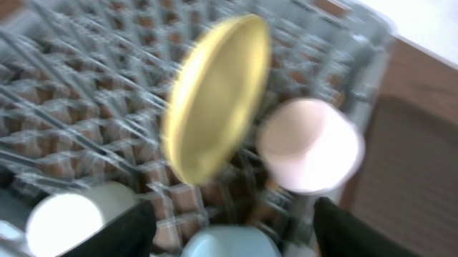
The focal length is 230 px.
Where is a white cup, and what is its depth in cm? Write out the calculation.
Position in the image: (310, 141)
Endpoints: (274, 112), (343, 182)
Span in pixels = √((343 - 274)² + (182 - 112)²) = 98 px
Physical span ≈ 11.3 cm
Depth = focal length × physical span / span in pixels = 230 × 11.3 / 98 = 26.5 cm
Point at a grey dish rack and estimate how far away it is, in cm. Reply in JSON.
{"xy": [89, 64], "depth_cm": 35.0}
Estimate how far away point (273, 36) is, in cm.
41.3
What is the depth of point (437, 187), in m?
0.374
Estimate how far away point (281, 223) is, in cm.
30.9
